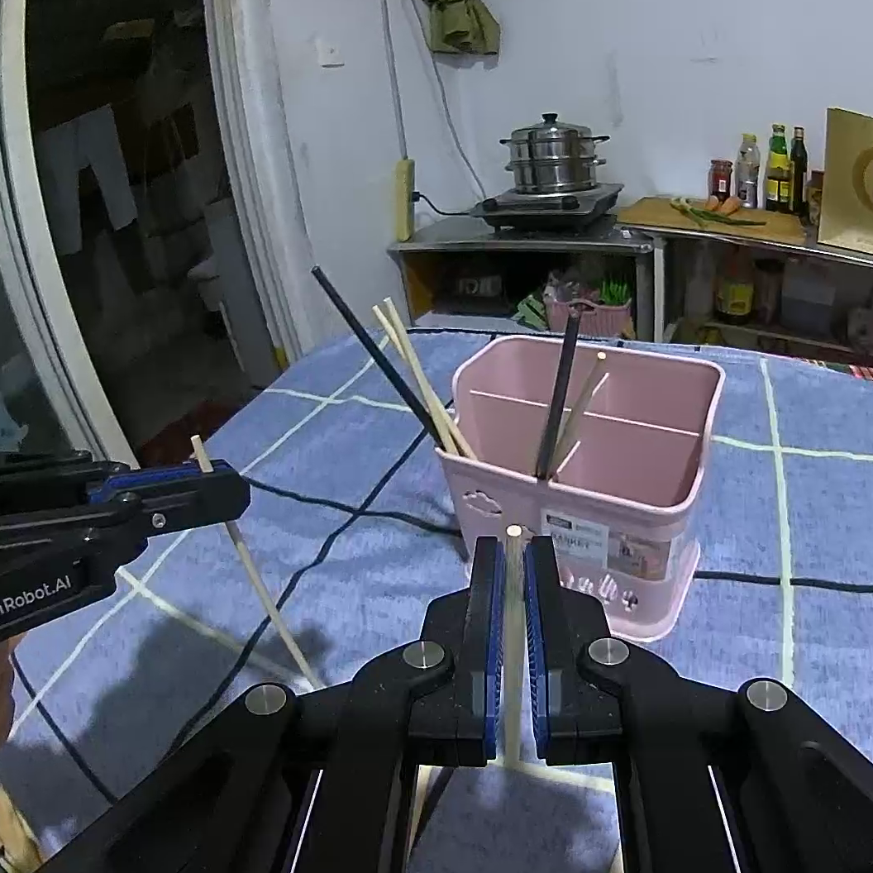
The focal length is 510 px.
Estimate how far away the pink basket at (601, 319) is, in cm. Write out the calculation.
Actual span ≈ 21.2 cm
Opposite edges: (548, 315), (629, 321)
Apparent span = √((629 − 548)² + (321 − 315)²) = 81 px
Depth = focal length × actual span ÷ apparent span = 510 × 21.2 ÷ 81 = 133.5 cm
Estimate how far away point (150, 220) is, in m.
2.442
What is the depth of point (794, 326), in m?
1.288
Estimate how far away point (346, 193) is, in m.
1.179
